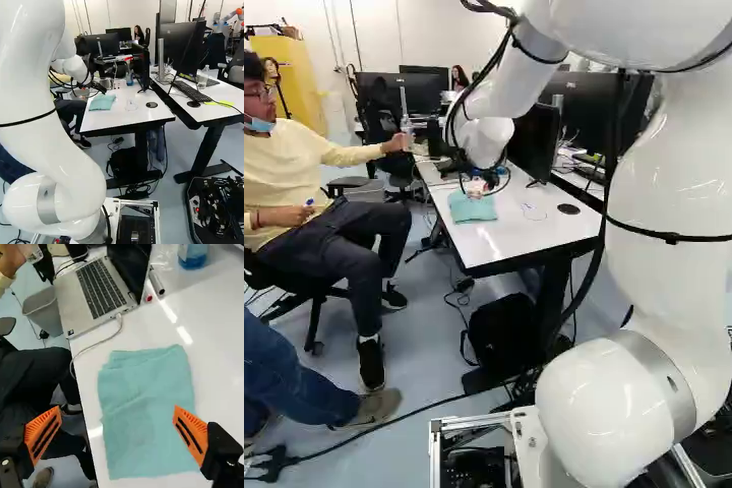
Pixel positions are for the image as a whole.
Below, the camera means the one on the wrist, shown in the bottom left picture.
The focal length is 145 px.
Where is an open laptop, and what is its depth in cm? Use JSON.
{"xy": [96, 290], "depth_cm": 45.2}
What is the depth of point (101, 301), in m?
0.43
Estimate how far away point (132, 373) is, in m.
0.30
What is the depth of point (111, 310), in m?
0.40
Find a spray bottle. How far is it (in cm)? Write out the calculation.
Location: (194, 248)
Edge pixels: (178, 246), (208, 249)
Apparent size = √((208 - 178)² + (249 - 246)²) = 30 px
Physical size ≈ 7.4 cm
Depth = focal length × physical size / apparent size = 145 × 7.4 / 30 = 35.8 cm
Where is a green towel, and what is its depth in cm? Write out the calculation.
Location: (145, 414)
Edge pixels: (141, 350), (154, 477)
Apparent size = √((154 - 141)² + (477 - 350)²) = 128 px
Physical size ≈ 23.9 cm
Depth = focal length × physical size / apparent size = 145 × 23.9 / 128 = 27.1 cm
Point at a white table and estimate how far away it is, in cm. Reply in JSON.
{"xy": [237, 312], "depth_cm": 31.1}
